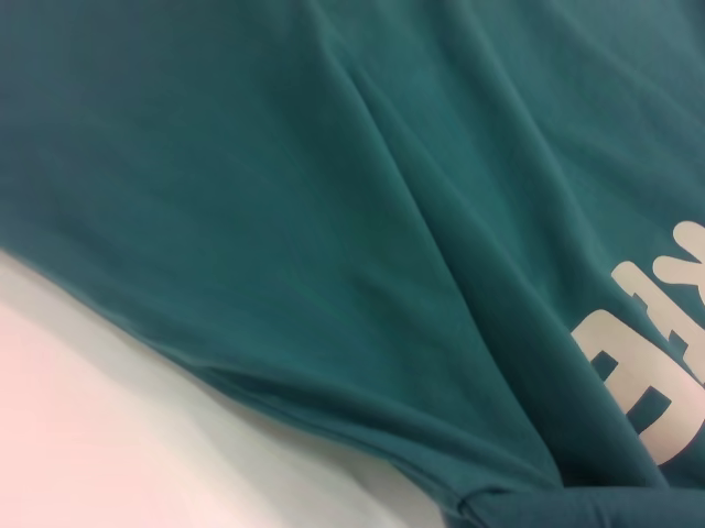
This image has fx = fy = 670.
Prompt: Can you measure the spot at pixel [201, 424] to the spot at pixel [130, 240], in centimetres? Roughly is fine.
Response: 7 cm.

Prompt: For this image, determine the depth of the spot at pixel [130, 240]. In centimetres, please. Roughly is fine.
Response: 23 cm.

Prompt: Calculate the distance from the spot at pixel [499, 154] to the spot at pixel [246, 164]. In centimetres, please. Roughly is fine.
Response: 11 cm.

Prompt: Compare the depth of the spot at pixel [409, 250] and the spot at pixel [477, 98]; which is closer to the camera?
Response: The spot at pixel [409, 250].

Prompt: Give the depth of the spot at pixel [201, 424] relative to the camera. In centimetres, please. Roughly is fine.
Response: 21 cm.

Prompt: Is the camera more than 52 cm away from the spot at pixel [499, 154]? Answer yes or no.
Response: No.

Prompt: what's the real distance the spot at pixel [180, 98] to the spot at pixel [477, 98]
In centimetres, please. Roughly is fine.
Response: 13 cm.

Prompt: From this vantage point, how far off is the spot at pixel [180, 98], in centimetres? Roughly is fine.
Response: 26 cm.

